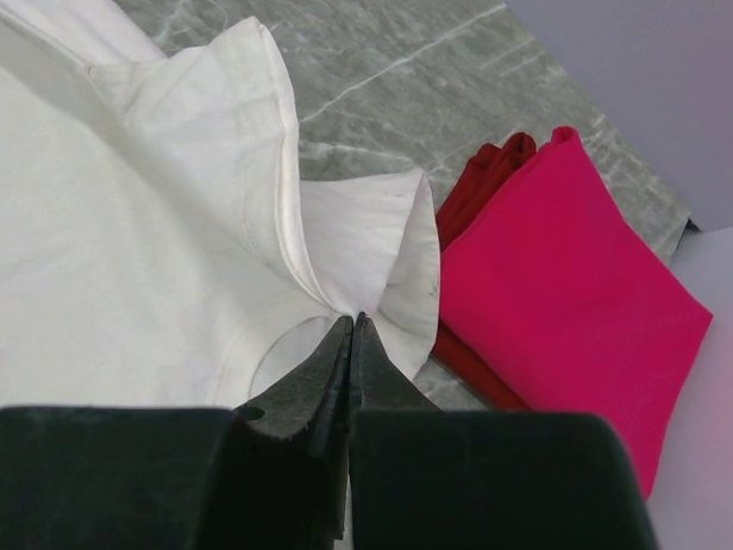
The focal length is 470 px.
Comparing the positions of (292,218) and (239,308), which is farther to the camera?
(239,308)

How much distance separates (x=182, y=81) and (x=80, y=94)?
0.128 meters

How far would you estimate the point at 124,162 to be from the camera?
1.029ft

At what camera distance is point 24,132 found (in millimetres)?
295

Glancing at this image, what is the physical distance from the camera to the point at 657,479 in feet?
1.327

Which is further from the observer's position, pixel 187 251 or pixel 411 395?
pixel 187 251

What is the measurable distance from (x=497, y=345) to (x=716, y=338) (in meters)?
0.265

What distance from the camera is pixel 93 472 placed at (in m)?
0.032

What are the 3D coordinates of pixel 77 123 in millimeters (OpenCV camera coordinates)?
(-189, -100, 305)

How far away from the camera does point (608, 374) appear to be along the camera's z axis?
0.382 m

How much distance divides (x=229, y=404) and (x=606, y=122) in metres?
0.480

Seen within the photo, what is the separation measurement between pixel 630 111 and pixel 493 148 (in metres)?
0.192

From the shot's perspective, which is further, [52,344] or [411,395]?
[52,344]

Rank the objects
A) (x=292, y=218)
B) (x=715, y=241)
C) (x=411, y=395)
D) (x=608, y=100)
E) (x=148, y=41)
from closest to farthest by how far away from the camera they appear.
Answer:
(x=411, y=395) < (x=292, y=218) < (x=148, y=41) < (x=608, y=100) < (x=715, y=241)

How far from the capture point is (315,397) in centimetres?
8.5

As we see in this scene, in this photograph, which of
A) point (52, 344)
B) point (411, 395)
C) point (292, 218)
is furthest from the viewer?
point (52, 344)

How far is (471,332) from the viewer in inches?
13.88

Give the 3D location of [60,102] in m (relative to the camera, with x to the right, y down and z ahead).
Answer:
(-0.199, -0.112, 0.302)

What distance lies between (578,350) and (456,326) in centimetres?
10.6

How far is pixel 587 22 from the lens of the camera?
0.449m

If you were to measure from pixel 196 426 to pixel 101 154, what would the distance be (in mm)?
333

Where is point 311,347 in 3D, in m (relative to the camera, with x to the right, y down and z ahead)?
(-0.041, 0.053, 0.349)

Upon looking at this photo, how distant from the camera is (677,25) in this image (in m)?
0.408
